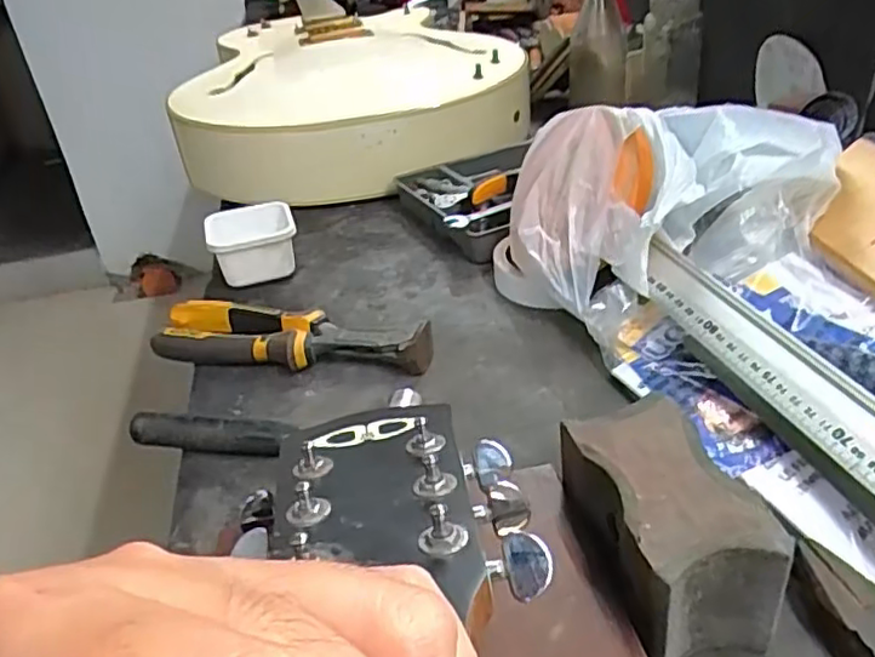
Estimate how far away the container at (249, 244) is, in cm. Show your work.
Edge pixels: (204, 232), (296, 232)
True span ≈ 8.1 cm
Apparent span = 296 − 204 = 92 px
Focal length ≈ 730 px
Distance = focal length × true span / apparent span = 730 × 8.1 / 92 = 64.3 cm
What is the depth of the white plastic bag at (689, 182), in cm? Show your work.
Edge pixels: (512, 199), (835, 192)
True span ≈ 22.6 cm
Apparent span = √((835 − 512)² + (199 − 192)²) = 323 px
Distance = focal length × true span / apparent span = 730 × 22.6 / 323 = 51.1 cm
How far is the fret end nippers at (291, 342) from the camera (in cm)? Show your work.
Edge pixels: (153, 335), (433, 354)
True span ≈ 20.4 cm
Apparent span = √((433 − 153)² + (354 − 335)²) = 281 px
Distance = focal length × true span / apparent span = 730 × 20.4 / 281 = 53.0 cm
